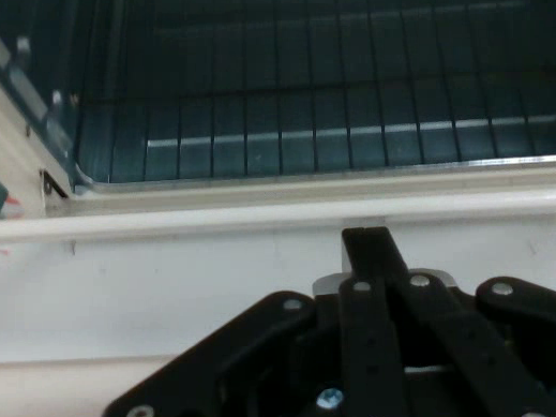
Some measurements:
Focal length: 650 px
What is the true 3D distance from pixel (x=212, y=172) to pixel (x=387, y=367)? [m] About 0.347 m.
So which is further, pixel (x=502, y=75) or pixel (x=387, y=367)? Pixel (x=502, y=75).
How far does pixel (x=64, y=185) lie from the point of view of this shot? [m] About 0.418 m.
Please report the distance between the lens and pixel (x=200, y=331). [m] About 0.418 m.
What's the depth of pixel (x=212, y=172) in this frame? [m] About 0.448 m.
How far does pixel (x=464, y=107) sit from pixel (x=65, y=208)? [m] About 0.281 m.
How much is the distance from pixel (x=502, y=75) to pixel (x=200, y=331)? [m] About 0.277 m.
